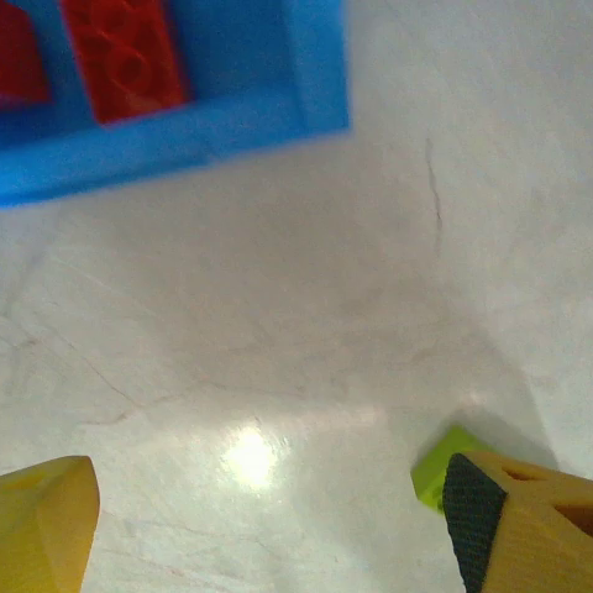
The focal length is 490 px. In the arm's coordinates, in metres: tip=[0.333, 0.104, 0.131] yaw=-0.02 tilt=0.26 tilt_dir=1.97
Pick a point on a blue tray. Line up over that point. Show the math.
Blue tray: at (262, 61)
Going straight down, the gripper lands at: (298, 321)
Offset right in the image ≈ -0.013 m
Offset up in the image ≈ 0.101 m
Image right, in the arm's axes = (cos(yaw), sin(yaw)) = (cos(-0.02), sin(-0.02)) = (1.000, -0.020)
Image up, in the arm's axes = (-sin(yaw), cos(yaw)) = (0.020, 1.000)
Move = offset right × image right + offset up × image up = -0.013 × (1.000, -0.020) + 0.101 × (0.020, 1.000) = (-0.011, 0.101) m
Goal = tip + move = (0.333, 0.104) + (-0.011, 0.101) = (0.322, 0.205) m
Length of the move = √((-0.011)² + 0.101²) = 0.102 m
Lined up already (within 0.02 m)? 0.102 ≥ 0.02, so no
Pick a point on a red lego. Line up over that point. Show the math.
Red lego: at (125, 52)
Going straight down, the gripper lands at: (298, 321)
Offset right in the image ≈ -0.057 m
Offset up in the image ≈ 0.100 m
Image right, in the arm's axes = (cos(yaw), sin(yaw)) = (cos(-0.02), sin(-0.02)) = (1.000, -0.020)
Image up, in the arm's axes = (-sin(yaw), cos(yaw)) = (0.020, 1.000)
Move = offset right × image right + offset up × image up = -0.057 × (1.000, -0.020) + 0.100 × (0.020, 1.000) = (-0.055, 0.101) m
Goal = tip + move = (0.333, 0.104) + (-0.055, 0.101) = (0.278, 0.205) m
Length of the move = √((-0.055)² + 0.101²) = 0.115 m
Lined up already (within 0.02 m)? 0.115 ≥ 0.02, so no
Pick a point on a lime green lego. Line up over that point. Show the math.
Lime green lego: at (457, 441)
Going straight down, the gripper lands at: (298, 321)
Offset right in the image ≈ 0.068 m
Offset up in the image ≈ -0.051 m
Image right, in the arm's axes = (cos(yaw), sin(yaw)) = (cos(-0.02), sin(-0.02)) = (1.000, -0.020)
Image up, in the arm's axes = (-sin(yaw), cos(yaw)) = (0.020, 1.000)
Move = offset right × image right + offset up × image up = 0.068 × (1.000, -0.020) + (-0.051) × (0.020, 1.000) = (0.067, -0.052) m
Goal = tip + move = (0.333, 0.104) + (0.067, -0.052) = (0.400, 0.052) m
Length of the move = √(0.067² + (-0.052)²) = 0.085 m
Lined up already (within 0.02 m)? 0.085 ≥ 0.02, so no
